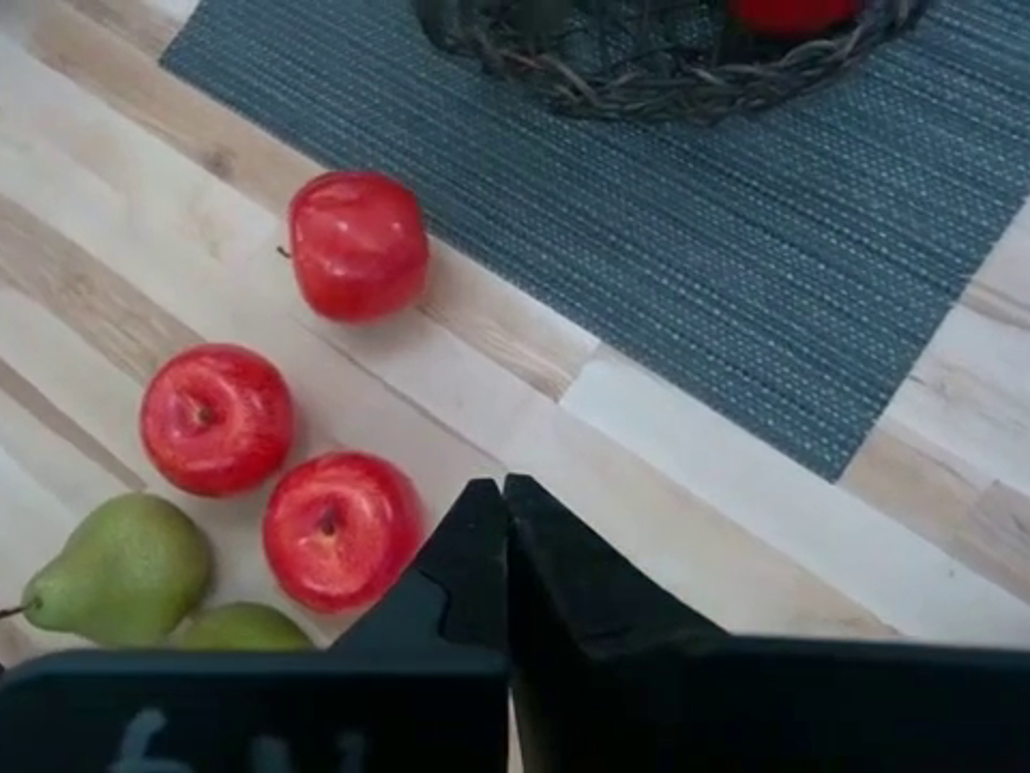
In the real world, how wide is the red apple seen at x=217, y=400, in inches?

About 3 in across.

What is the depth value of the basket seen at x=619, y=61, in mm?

It's about 404 mm away.

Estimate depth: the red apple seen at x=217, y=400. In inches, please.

Looks like 14 in.

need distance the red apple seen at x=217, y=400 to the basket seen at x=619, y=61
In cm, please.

Looks like 30 cm.

